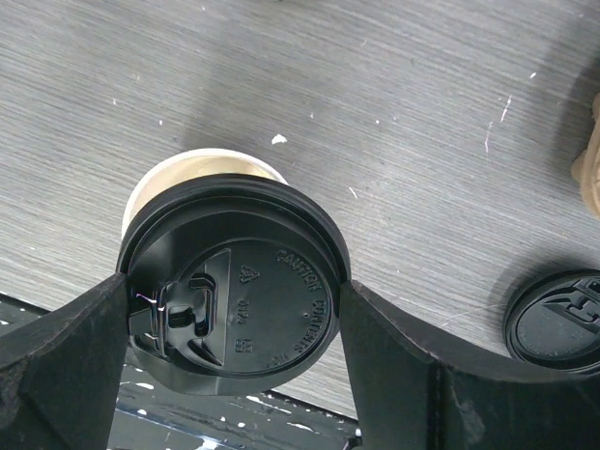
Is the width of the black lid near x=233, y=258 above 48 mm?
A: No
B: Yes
B
